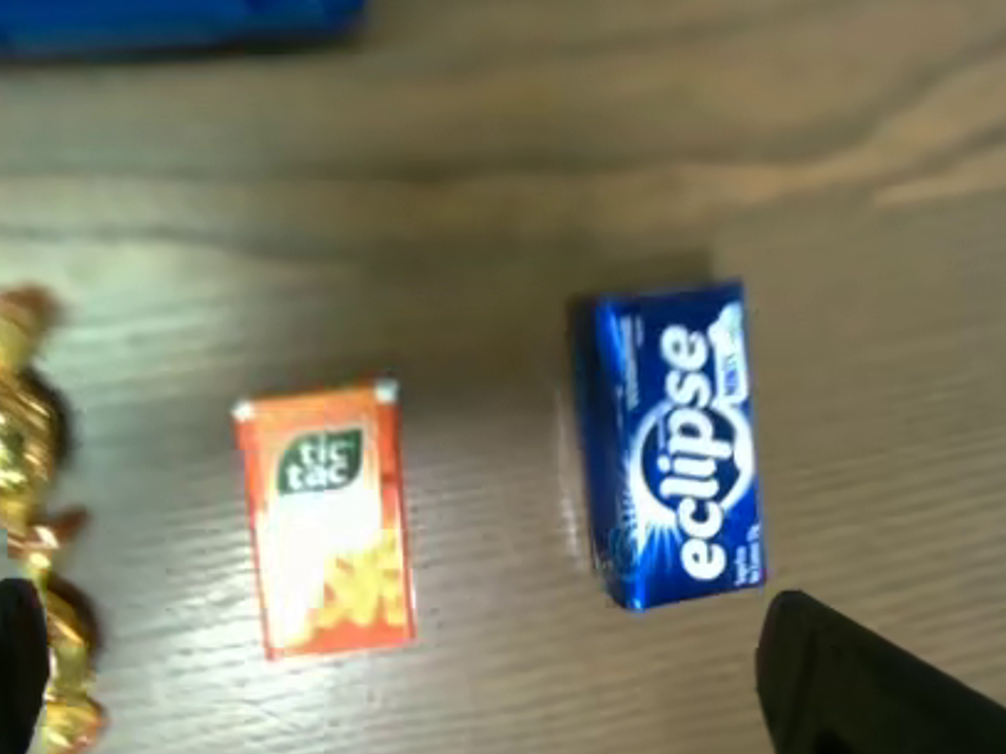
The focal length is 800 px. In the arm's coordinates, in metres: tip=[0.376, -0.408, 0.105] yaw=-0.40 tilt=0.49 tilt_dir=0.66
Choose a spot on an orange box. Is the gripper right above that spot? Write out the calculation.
Orange box: at (317, 438)
Going straight down, the gripper lands at: (314, 484)
Offset right in the image ≈ 0.001 m
Offset up in the image ≈ 0.010 m
Image right, in the arm's axes = (cos(yaw), sin(yaw)) = (cos(-0.40), sin(-0.40)) = (0.921, -0.389)
Image up, in the arm's axes = (-sin(yaw), cos(yaw)) = (0.389, 0.921)
Move = offset right * image right + offset up * image up = 0.001 * (0.921, -0.389) + 0.010 * (0.389, 0.921) = (0.005, 0.009) m
Target = tip + move = (0.376, -0.408) + (0.005, 0.009) = (0.381, -0.399) m
Length of the move = sqrt(0.005^2 + 0.009^2) = 0.010 m
Lined up (within 0.02 m)? 0.010 < 0.02, so yes
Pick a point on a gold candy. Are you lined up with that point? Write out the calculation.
Gold candy: at (11, 419)
Going straight down, the gripper lands at: (314, 484)
Offset right in the image ≈ -0.067 m
Offset up in the image ≈ 0.014 m
Image right, in the arm's axes = (cos(yaw), sin(yaw)) = (cos(-0.40), sin(-0.40)) = (0.921, -0.389)
Image up, in the arm's axes = (-sin(yaw), cos(yaw)) = (0.389, 0.921)
Move = offset right * image right + offset up * image up = -0.067 * (0.921, -0.389) + 0.014 * (0.389, 0.921) = (-0.056, 0.039) m
Target = tip + move = (0.376, -0.408) + (-0.056, 0.039) = (0.320, -0.369) m
Length of the move = sqrt((-0.056)^2 + 0.039^2) = 0.068 m
Lined up (within 0.02 m)? 0.068 >= 0.02, so no
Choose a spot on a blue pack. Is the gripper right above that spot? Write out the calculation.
Blue pack: at (658, 342)
Going straight down, the gripper lands at: (314, 484)
Offset right in the image ≈ 0.076 m
Offset up in the image ≈ 0.033 m
Image right, in the arm's axes = (cos(yaw), sin(yaw)) = (cos(-0.40), sin(-0.40)) = (0.921, -0.389)
Image up, in the arm's axes = (-sin(yaw), cos(yaw)) = (0.389, 0.921)
Move = offset right * image right + offset up * image up = 0.076 * (0.921, -0.389) + 0.033 * (0.389, 0.921) = (0.083, 0.001) m
Target = tip + move = (0.376, -0.408) + (0.083, 0.001) = (0.459, -0.407) m
Length of the move = sqrt(0.083^2 + 0.001^2) = 0.083 m
Lined up (within 0.02 m)? 0.083 >= 0.02, so no
